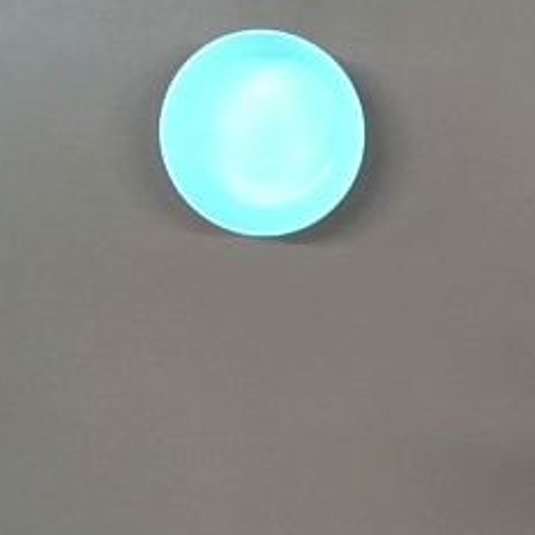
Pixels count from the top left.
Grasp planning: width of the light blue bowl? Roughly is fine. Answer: 0.12 m
